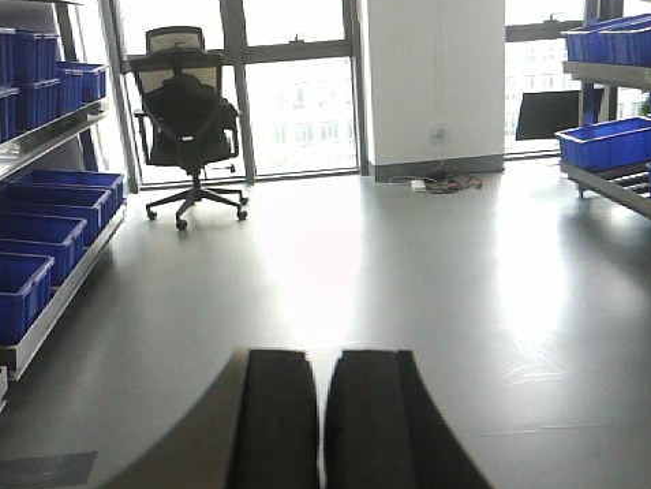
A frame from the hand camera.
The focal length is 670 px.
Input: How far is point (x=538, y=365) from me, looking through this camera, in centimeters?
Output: 205.9 centimeters
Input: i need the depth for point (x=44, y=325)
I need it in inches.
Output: 82.6 inches
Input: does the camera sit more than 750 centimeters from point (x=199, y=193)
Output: nope
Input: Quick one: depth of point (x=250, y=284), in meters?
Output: 2.877 meters
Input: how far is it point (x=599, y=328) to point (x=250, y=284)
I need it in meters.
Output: 1.373 meters
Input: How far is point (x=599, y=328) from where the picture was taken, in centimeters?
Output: 226.9 centimeters
